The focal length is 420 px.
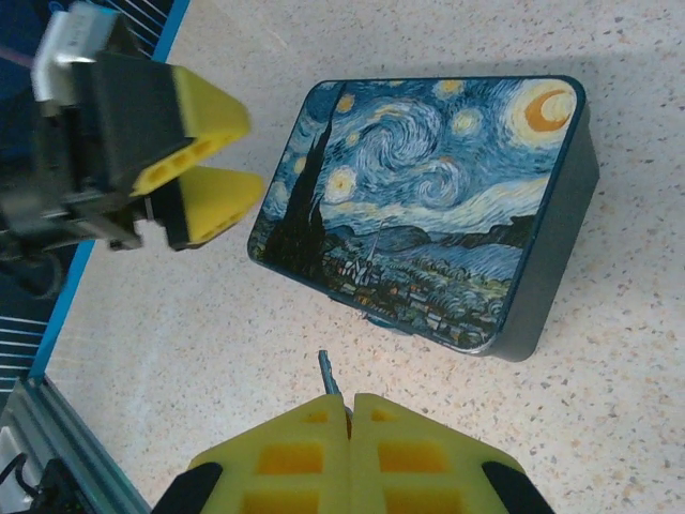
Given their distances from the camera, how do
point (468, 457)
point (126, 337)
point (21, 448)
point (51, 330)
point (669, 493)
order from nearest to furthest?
point (468, 457)
point (669, 493)
point (126, 337)
point (21, 448)
point (51, 330)

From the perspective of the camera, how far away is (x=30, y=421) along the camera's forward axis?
572mm

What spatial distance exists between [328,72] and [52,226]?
278 mm

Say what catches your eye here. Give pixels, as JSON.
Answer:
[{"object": "key", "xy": [330, 375]}]

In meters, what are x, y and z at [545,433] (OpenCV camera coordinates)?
(0.104, 0.088, 0.214)

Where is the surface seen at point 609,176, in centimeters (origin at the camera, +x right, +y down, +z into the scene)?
(14.6, -4.7, 22.8)

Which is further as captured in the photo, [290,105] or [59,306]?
[59,306]

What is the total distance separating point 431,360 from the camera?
0.26 m

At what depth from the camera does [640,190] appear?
0.22 metres

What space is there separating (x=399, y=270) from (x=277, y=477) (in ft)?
0.49

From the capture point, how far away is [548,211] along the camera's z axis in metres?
0.17

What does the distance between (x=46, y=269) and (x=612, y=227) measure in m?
0.31

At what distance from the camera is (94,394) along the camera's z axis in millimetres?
491

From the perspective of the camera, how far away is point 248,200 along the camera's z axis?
0.962ft

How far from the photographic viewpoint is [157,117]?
0.18m

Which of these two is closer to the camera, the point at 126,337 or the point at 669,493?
the point at 669,493

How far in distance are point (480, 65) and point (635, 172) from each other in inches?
5.23

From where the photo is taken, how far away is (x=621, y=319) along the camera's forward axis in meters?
0.21
